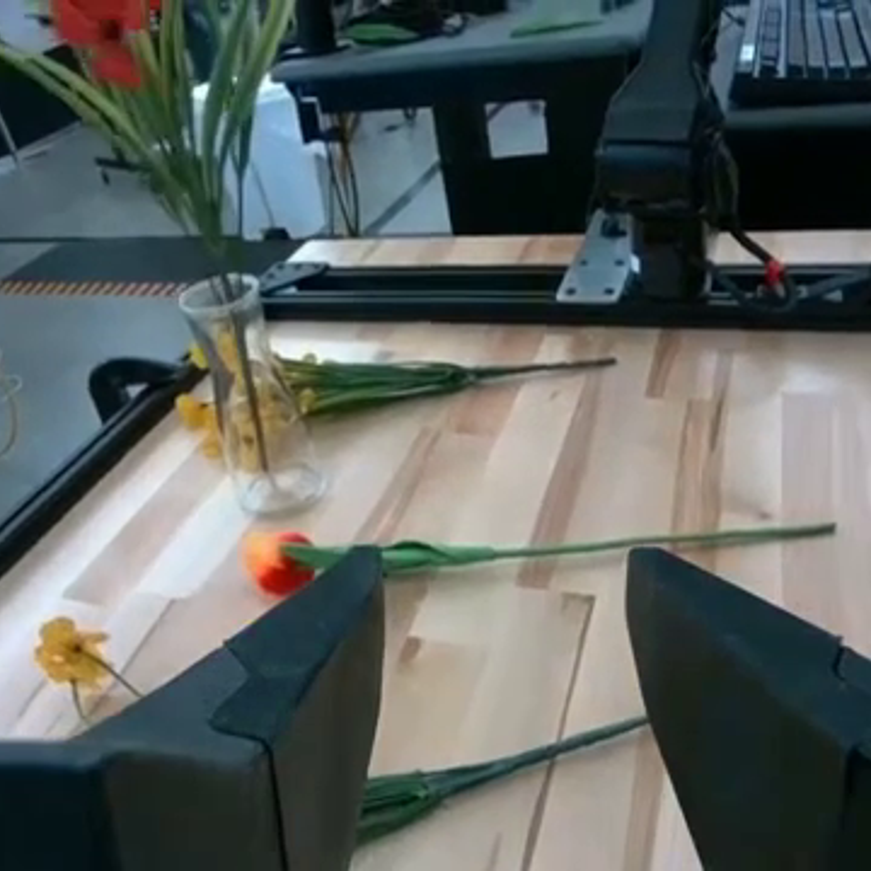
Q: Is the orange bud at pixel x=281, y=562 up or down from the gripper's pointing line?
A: down
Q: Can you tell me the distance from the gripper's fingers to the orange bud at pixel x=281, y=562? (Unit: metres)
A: 0.324 meters
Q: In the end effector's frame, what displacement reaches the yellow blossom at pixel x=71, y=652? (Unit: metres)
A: left by 0.188 meters, down by 0.169 meters and forward by 0.223 meters
